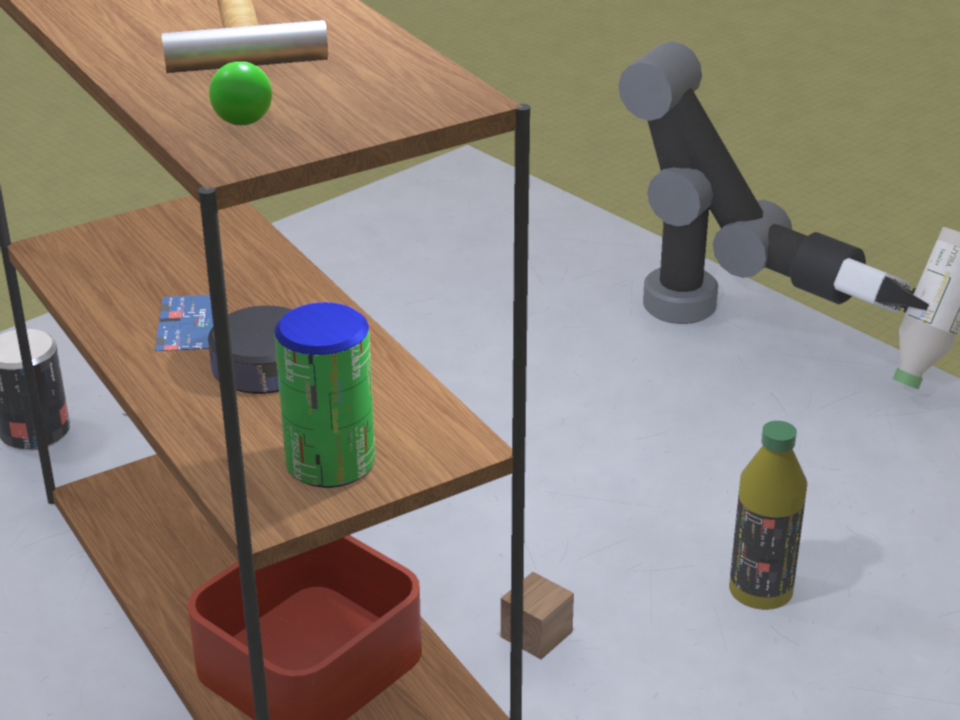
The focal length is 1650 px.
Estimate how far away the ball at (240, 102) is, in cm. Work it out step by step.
Physical span ≈ 3.9 cm
Edges: (240, 62), (240, 125)
Span in the image = 125 − 62 = 63 px
Depth = focal length × physical span ÷ span in the image = 1650 × 3.9 ÷ 63 = 102.1 cm
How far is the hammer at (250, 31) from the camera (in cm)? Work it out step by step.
Physical span ≈ 10.9 cm
Edges: (162, 39), (324, 25)
Span in the image = √((324 − 162)² + (39 − 25)²) = 163 px
Depth = focal length × physical span ÷ span in the image = 1650 × 10.9 ÷ 163 = 110.3 cm
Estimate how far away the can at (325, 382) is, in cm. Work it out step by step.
Physical span ≈ 13.4 cm
Edges: (319, 302), (333, 487)
Span in the image = √((333 − 319)² + (487 − 302)²) = 186 px
Depth = focal length × physical span ÷ span in the image = 1650 × 13.4 ÷ 186 = 118.9 cm
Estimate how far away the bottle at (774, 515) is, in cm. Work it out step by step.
Physical span ≈ 5.8 cm
Edges: (737, 511), (802, 519)
Span in the image = √((802 − 737)² + (519 − 511)²) = 65 px
Depth = focal length × physical span ÷ span in the image = 1650 × 5.8 ÷ 65 = 147.2 cm
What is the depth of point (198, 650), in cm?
139.8
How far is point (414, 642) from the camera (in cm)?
142.3
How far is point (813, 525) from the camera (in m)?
1.622
